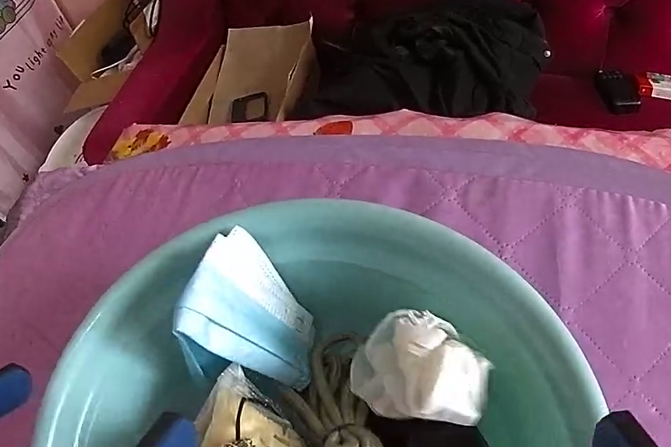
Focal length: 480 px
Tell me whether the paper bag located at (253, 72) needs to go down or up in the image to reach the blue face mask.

down

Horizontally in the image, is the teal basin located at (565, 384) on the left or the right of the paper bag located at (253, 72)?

right

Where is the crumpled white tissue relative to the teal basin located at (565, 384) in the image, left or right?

left

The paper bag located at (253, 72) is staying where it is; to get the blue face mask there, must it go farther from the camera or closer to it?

farther

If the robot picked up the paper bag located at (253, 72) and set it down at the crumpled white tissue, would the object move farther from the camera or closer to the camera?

closer

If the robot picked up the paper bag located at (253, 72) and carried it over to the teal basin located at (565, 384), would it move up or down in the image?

down

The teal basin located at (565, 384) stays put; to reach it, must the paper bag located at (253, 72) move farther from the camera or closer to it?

closer

